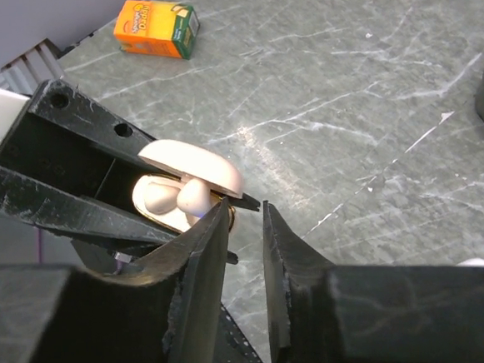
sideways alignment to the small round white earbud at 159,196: Left 1.5 in.
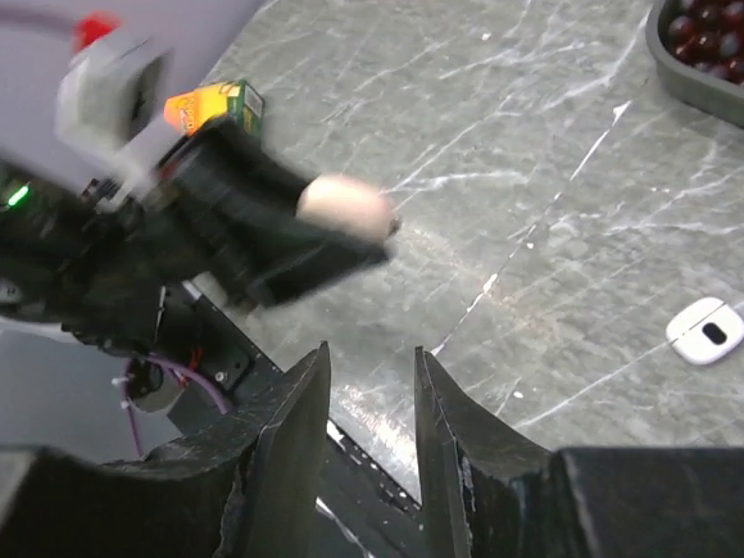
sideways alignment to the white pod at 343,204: Left 0.8 in.
